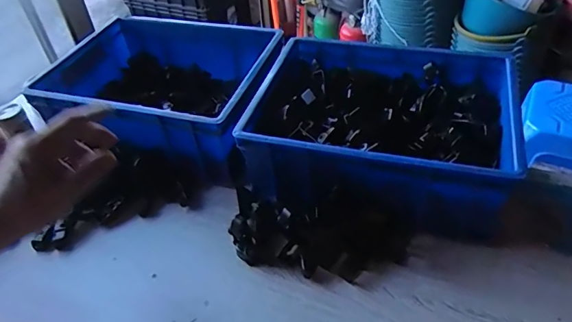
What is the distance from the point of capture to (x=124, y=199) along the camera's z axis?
2.071 feet

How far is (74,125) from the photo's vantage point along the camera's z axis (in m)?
0.424

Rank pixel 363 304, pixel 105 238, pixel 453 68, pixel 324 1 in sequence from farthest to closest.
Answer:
pixel 324 1, pixel 453 68, pixel 105 238, pixel 363 304

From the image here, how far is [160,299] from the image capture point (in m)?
0.532

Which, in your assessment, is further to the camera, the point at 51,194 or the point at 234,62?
the point at 234,62

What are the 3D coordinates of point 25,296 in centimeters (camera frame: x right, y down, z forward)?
(-32.0, 16.7, 54.5)

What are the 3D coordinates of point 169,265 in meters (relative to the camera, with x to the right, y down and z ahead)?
(-0.149, 0.134, 0.567)

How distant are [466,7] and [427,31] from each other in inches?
5.71

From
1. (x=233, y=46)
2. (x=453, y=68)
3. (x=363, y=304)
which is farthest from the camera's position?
(x=233, y=46)

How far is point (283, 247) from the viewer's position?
1.855 feet

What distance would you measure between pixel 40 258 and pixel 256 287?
29.4 centimetres

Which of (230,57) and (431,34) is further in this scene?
(431,34)

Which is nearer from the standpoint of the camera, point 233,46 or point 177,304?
point 177,304

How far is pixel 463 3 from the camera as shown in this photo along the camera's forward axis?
1.510 m

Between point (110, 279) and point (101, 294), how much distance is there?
0.069 feet

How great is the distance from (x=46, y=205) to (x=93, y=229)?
23.8 cm

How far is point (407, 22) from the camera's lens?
162.8cm

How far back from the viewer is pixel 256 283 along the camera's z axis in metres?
0.549

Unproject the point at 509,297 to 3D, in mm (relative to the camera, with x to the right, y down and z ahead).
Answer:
(256, 157, 507)

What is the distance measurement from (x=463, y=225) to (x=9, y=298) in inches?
22.01

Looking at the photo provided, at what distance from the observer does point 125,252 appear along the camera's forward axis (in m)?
0.588

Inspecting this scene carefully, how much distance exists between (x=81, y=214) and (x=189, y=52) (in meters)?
0.381

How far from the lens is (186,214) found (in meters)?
0.630
